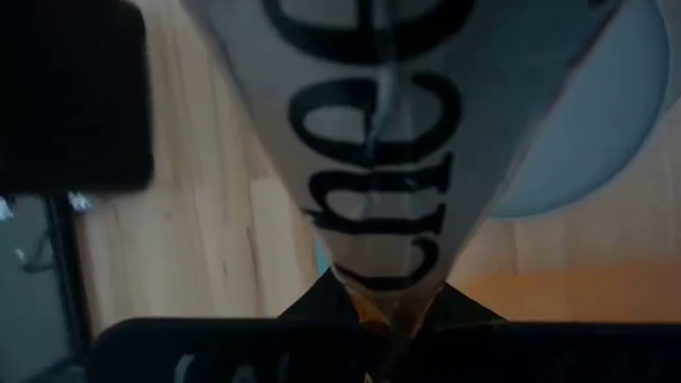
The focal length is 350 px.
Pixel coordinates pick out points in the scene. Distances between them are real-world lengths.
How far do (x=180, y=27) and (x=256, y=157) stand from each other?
17.6cm

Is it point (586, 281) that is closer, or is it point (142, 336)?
point (142, 336)

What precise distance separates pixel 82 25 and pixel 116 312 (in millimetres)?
330

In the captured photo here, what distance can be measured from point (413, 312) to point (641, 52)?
1.230 ft

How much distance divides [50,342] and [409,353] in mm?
561

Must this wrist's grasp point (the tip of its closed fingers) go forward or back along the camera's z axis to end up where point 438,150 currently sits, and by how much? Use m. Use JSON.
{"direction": "back", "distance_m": 0.059}

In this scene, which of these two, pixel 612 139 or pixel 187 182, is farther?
pixel 187 182

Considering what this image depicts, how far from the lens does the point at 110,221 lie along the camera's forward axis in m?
0.42

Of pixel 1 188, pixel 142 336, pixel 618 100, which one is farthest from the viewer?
pixel 618 100

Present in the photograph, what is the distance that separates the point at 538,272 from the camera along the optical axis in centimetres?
34.1

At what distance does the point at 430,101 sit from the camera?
0.156ft

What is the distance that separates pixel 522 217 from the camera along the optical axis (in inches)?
12.86

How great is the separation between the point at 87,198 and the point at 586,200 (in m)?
0.52

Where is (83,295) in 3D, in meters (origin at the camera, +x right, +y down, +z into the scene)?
(-0.332, 0.128, 0.436)

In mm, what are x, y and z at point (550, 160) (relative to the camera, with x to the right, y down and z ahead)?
(196, -33, 323)

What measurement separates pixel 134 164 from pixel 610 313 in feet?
1.70

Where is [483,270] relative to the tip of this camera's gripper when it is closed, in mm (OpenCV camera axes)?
(133, 58, 242)

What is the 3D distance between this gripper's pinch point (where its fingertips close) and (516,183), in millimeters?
271

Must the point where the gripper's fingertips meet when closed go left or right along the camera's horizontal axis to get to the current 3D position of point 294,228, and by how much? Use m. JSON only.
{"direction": "left", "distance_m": 0.064}

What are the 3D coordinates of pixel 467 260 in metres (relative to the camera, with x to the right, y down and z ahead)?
(0.128, 0.067, 0.354)

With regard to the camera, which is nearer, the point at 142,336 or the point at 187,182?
the point at 142,336

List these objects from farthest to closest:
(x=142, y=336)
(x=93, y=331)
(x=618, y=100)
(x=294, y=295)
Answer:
(x=93, y=331)
(x=294, y=295)
(x=618, y=100)
(x=142, y=336)

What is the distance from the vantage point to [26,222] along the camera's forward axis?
441mm

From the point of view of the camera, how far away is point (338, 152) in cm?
5.2

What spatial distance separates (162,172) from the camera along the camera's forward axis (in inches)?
16.04

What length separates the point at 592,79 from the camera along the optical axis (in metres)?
0.31

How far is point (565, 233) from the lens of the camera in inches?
13.18
